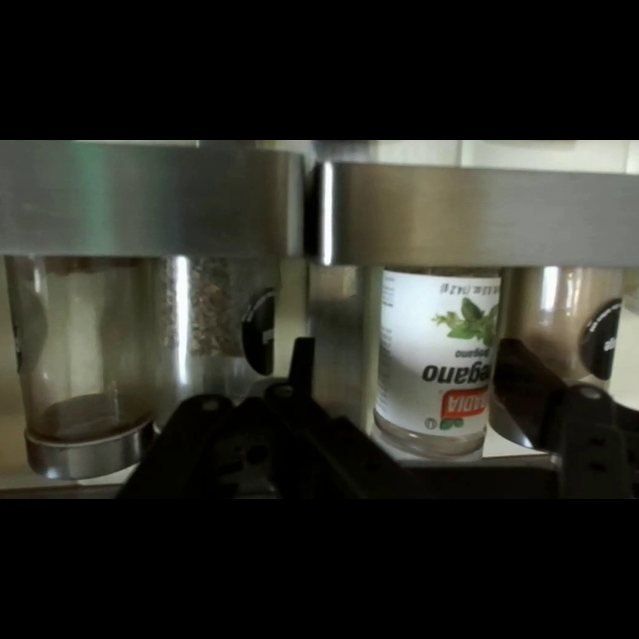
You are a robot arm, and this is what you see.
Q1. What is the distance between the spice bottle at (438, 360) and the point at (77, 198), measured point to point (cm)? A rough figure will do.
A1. 12 cm.

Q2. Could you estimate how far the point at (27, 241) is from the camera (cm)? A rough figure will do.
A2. 10 cm.

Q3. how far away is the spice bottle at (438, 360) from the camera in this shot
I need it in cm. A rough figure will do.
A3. 16 cm.

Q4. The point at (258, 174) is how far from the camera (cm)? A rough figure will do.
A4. 10 cm.

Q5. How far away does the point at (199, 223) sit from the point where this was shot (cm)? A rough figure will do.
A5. 10 cm.

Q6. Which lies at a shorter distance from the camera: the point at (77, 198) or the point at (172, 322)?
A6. The point at (77, 198).

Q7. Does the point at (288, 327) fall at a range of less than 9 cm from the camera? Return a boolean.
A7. False

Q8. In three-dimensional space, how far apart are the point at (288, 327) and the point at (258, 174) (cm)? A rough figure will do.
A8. 10 cm.

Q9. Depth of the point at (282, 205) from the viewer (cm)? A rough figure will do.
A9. 11 cm.

